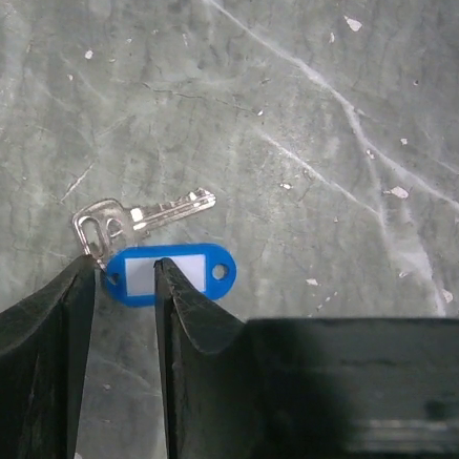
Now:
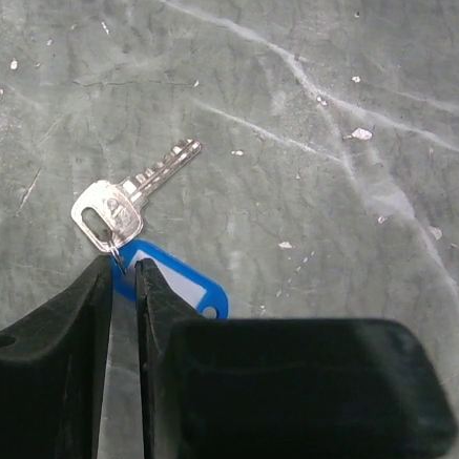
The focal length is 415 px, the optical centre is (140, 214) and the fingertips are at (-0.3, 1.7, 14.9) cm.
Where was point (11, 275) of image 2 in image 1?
[41, 261]
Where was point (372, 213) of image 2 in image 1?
[395, 267]
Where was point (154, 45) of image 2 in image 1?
[229, 68]
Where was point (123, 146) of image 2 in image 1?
[179, 157]
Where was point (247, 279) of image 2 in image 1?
[271, 308]
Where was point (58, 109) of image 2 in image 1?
[123, 107]
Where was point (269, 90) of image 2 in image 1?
[325, 134]
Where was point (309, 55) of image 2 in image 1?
[367, 109]
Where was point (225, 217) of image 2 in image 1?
[262, 245]
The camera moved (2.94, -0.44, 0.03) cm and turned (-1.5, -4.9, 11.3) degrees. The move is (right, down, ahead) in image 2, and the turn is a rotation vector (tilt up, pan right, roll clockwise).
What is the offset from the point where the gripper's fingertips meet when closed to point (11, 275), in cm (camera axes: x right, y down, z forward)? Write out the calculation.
Match in image 1: (41, 261)
Lens distortion: small
Corrected for the turn = (41, 261) rotated by (1.5, 4.9, -11.3) degrees = (88, 264)
Shift in x = 88 - 11 = 77 px
Pixels from centre = 88 - 140 = -52 px
Depth = (focal length * move right - pixels from centre * move ahead) / shift = (415 * 2.94 - (-52) * 0.03) / 77 = (1220.1 - (-1.56)) / 77 = 1221.66 / 77 = 15.9 cm
Right of the camera = (x - centre x) * depth / focal length = (11 - 140) * 15.9 / 415 = -4.9 cm
Down from the camera = (y - centre y) * depth / focal length = (275 - 214) * 15.9 / 415 = 2.3 cm
From the fingertips = (right, down, depth) - fingertips = (-4.9, 2.3, 15.9) - (-0.3, 1.7, 14.9) = (-4.6, 0.6, 1.0) cm
Is that point where the fingertips would close? maybe
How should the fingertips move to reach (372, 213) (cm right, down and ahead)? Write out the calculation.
Match in image 1: (395, 267)
Lens distortion: small
Corrected for the turn = (395, 267) rotated by (1.5, 4.9, -11.3) degrees = (451, 201)
Shift in x = 451 - 372 = 79 px
Pixels from centre = 451 - 140 = 311 px
Depth = (focal length * move right - pixels from centre * move ahead) / shift = (415 * 2.94 - 311 * 0.03) / 79 = (1220.1 - 9.33) / 79 = 1210.77 / 79 = 15.3 cm
Right of the camera ≈ 8.7 cm
Down from the camera ≈ 0.0 cm
From the fingertips = (right, down, depth) - fingertips = (8.7, 0.0, 15.3) - (-0.3, 1.7, 14.9) = (9.0, -1.7, 0.4) cm
Is that point where the fingertips would close? no
